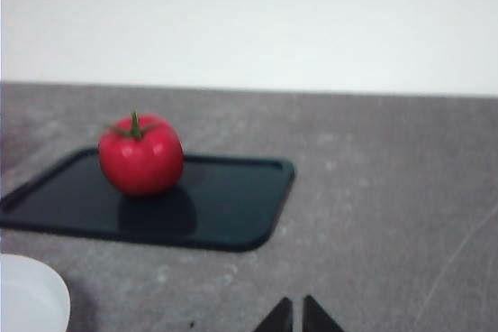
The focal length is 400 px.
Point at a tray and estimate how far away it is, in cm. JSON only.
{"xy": [224, 201], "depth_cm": 39.4}
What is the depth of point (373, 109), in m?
0.61
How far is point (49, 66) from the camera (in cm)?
75.6
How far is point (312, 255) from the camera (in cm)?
32.8
